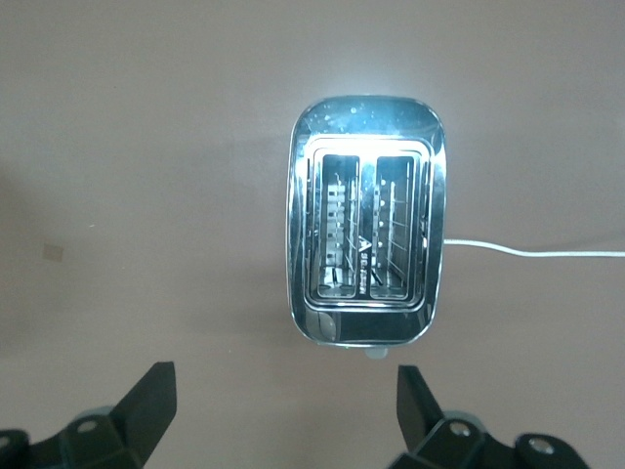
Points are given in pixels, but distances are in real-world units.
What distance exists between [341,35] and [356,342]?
0.415m

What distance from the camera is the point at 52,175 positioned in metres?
0.550

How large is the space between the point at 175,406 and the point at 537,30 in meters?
0.632

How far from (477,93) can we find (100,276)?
61.3 centimetres

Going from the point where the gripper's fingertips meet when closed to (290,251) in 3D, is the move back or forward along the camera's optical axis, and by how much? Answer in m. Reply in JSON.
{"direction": "forward", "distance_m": 0.213}

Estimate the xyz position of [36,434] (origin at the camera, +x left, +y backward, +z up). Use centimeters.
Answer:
(43.8, -59.0, -31.2)

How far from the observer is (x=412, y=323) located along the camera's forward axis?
37.7 cm

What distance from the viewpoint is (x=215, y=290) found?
56.5cm

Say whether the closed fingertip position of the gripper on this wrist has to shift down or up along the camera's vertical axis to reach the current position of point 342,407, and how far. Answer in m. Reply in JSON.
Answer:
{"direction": "down", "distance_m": 0.206}

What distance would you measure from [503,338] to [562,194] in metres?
0.229

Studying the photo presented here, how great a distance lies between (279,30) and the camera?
0.527 meters

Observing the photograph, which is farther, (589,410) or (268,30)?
(589,410)

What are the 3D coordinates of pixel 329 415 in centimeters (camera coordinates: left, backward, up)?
(-2.2, -58.5, -27.9)

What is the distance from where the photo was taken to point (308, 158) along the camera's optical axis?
1.190 ft

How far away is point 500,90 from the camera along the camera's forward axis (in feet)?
1.746

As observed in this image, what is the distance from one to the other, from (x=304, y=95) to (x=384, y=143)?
0.225m

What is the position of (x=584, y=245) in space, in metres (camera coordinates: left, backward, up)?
(-0.397, -0.552, -0.014)

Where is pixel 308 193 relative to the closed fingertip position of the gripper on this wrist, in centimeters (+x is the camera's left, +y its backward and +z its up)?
(-0.4, -20.2, 10.0)

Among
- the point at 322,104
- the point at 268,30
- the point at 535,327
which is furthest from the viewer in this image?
the point at 535,327

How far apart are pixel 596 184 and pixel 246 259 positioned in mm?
521

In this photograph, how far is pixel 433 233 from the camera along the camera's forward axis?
1.216 ft

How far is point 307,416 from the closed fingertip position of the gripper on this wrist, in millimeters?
476

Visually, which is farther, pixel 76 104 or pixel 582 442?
pixel 582 442

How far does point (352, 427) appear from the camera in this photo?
58.6 centimetres

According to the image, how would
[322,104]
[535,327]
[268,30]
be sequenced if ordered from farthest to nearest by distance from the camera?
[535,327]
[268,30]
[322,104]

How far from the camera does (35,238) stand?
55.9cm
